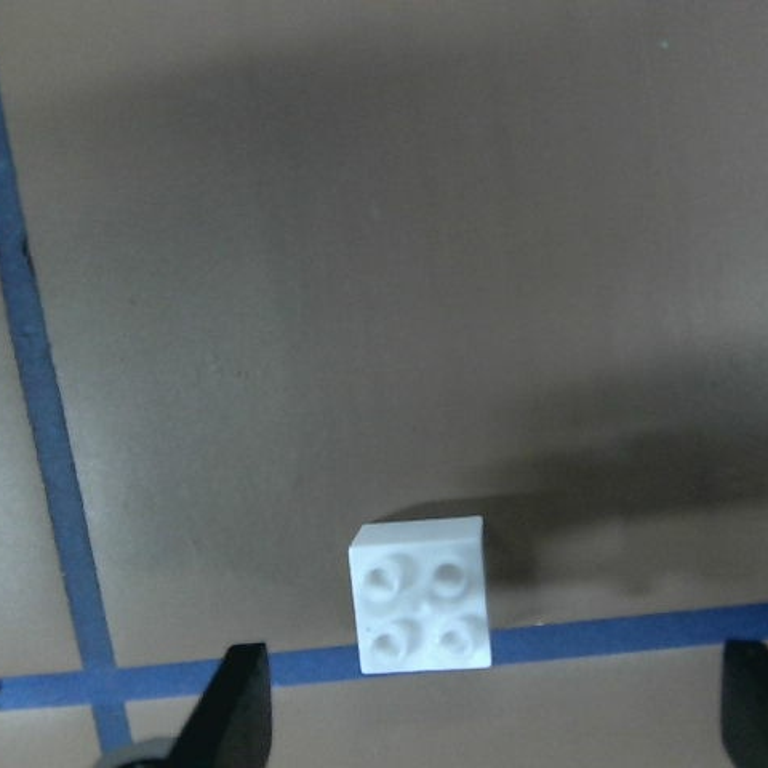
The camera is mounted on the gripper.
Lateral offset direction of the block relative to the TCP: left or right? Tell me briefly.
Hmm, left.
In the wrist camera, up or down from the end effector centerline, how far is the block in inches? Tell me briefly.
About 0.6 in up.
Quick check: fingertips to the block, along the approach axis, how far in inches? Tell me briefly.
Roughly 0.4 in ahead of the tips.
